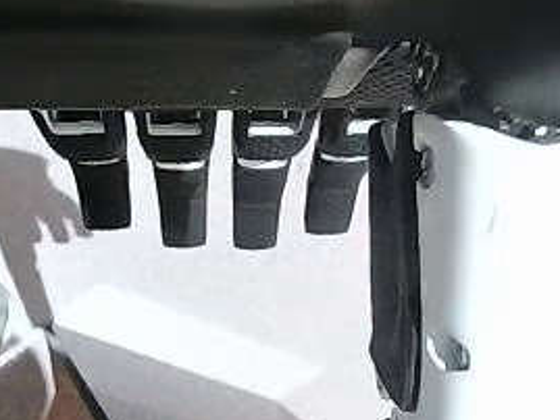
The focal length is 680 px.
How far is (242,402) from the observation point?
0.58 m

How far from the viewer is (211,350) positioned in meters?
0.57

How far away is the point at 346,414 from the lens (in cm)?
64.6

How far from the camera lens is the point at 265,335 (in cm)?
60.6

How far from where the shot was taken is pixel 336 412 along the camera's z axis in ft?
2.10

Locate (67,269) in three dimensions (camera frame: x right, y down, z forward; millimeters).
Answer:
(-165, 47, 512)

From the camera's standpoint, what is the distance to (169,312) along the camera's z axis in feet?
1.82

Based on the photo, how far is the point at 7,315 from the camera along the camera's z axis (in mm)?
481

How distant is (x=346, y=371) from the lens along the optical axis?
2.139 feet

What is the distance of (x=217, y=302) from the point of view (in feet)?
1.91
